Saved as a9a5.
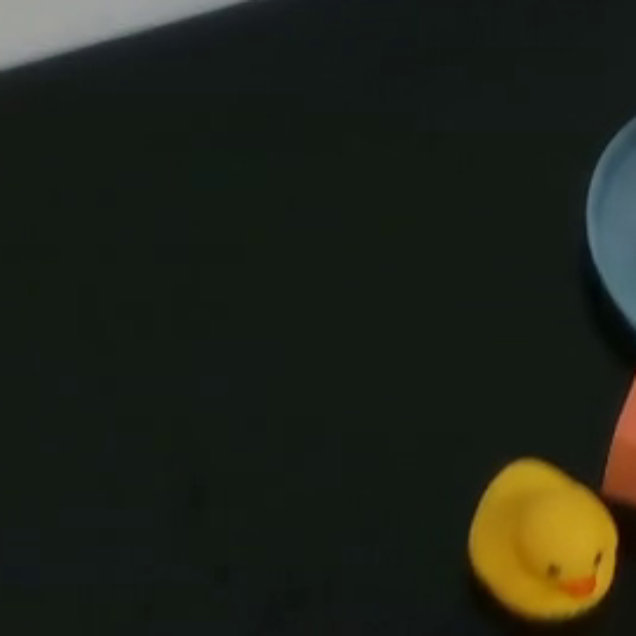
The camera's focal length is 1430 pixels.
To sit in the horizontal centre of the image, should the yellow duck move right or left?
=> left
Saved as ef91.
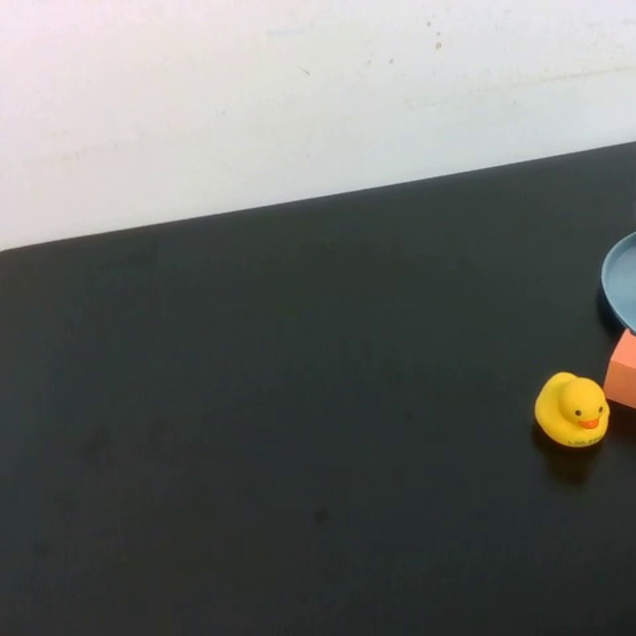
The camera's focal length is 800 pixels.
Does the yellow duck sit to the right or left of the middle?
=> right
